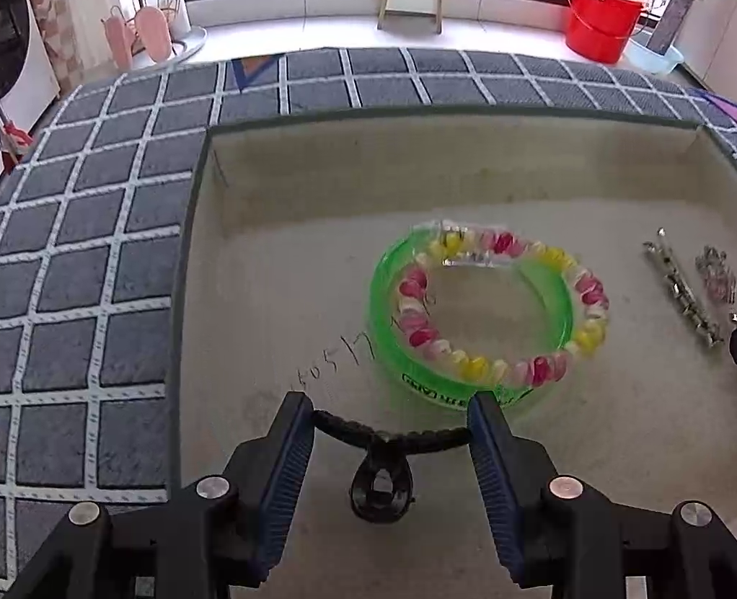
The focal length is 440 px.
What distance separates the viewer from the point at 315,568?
0.387 feet

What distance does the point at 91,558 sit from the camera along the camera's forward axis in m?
0.054

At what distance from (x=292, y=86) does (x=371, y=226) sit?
0.134m

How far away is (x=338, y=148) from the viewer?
0.195m

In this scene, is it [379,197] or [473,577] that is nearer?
[473,577]

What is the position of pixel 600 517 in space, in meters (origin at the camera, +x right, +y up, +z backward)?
(0.040, -0.038, -0.063)

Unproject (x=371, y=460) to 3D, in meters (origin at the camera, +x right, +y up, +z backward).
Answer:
(0.000, -0.045, -0.120)

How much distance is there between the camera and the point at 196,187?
16.3cm

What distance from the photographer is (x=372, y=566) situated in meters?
0.118

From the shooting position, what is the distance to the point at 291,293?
17.2cm

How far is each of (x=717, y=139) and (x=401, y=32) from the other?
5.247ft

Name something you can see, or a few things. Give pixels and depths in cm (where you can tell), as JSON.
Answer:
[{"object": "silver clip", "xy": [681, 293], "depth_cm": 16.9}, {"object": "green bangle", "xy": [394, 344]}, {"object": "grey checked cloth", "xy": [83, 300], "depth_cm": 17.0}, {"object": "beige tray", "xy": [313, 228], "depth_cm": 19.0}, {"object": "black hair clip", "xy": [379, 487], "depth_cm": 12.1}]

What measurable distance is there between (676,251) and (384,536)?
0.640 ft

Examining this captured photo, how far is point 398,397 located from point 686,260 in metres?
0.167

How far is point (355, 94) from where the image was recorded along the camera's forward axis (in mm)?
254

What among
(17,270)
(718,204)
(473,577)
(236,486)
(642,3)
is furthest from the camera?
(642,3)

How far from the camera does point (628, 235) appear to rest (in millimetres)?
194

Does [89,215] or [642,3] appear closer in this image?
[89,215]
